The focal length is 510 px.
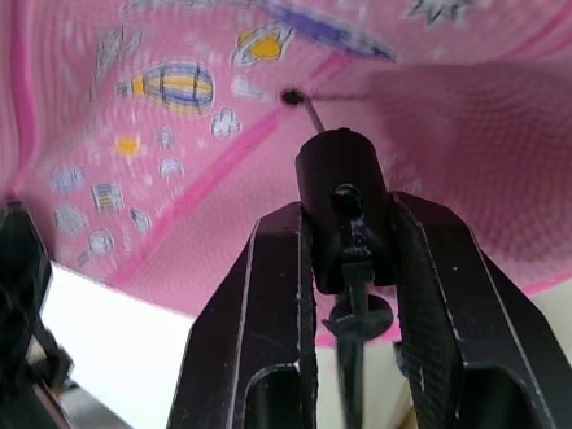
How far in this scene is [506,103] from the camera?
0.290 ft

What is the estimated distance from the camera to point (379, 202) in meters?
0.09

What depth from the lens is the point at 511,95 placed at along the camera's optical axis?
0.09 meters

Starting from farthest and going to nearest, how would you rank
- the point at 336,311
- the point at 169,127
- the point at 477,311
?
the point at 169,127 > the point at 336,311 > the point at 477,311

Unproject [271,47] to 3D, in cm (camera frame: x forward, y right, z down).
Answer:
(11.0, -0.3, -3.7)

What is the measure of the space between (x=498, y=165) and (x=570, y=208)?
0.052 feet

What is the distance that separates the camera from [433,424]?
0.229ft

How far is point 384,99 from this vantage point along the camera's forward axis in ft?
0.38

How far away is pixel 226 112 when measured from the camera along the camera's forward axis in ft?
0.42

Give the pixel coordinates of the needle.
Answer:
[314,115]

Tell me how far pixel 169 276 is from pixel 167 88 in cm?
6.3

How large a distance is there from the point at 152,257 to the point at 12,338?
4.9 cm

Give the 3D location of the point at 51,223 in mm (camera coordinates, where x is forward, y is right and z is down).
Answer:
(142, -65, 2)

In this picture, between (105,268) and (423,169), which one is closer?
(423,169)

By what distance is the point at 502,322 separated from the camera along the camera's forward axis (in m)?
0.07

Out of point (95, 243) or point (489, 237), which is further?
point (95, 243)

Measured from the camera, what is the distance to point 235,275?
0.07 m

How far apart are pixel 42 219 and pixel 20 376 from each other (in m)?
0.06
